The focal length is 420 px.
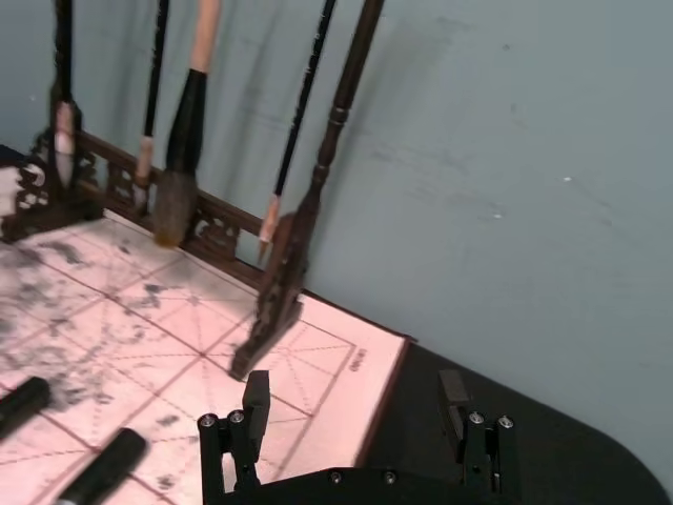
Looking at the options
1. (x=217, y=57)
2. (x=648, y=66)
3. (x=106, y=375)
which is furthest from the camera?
(x=217, y=57)

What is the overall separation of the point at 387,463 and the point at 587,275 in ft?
0.79

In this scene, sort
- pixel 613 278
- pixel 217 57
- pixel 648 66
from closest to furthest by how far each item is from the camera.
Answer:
pixel 648 66, pixel 613 278, pixel 217 57

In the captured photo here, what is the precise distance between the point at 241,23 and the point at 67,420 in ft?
1.18

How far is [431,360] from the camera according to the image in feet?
1.33

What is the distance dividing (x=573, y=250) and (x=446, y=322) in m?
0.14

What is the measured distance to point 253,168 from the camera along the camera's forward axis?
439 millimetres

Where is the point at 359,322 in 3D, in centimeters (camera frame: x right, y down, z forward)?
(2.5, 7.2, 42.7)

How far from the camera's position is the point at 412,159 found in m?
0.38

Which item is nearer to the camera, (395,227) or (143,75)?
(395,227)

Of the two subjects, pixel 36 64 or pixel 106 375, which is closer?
pixel 106 375

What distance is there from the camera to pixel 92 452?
239 mm

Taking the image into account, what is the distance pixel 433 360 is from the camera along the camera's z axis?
0.41 m

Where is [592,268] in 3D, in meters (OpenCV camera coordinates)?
(0.228, 0.014, 0.363)

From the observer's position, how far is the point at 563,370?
15.75 inches

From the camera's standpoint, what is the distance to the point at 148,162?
1.094 ft

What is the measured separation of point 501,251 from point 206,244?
0.27m

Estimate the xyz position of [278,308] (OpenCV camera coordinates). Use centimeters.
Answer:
(-4.4, 4.4, 32.5)

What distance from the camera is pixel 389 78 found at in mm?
367

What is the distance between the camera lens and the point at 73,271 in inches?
14.35

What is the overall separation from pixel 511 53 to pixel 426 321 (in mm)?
257

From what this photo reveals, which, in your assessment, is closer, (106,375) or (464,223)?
(106,375)

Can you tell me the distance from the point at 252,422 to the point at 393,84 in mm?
320
